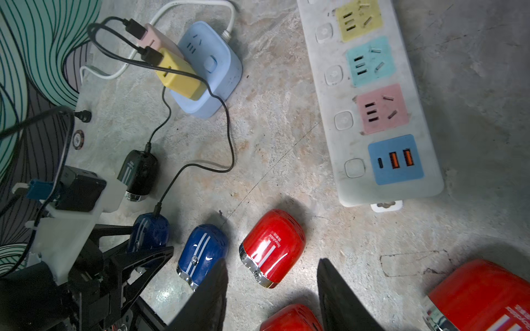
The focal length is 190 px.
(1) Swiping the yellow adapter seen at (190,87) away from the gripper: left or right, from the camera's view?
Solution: left
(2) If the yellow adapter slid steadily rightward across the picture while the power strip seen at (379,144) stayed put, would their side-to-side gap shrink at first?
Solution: yes
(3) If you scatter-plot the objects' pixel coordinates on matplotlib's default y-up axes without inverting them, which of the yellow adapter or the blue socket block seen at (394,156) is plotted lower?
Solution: the yellow adapter
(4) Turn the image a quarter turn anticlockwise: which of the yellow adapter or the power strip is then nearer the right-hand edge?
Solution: the power strip
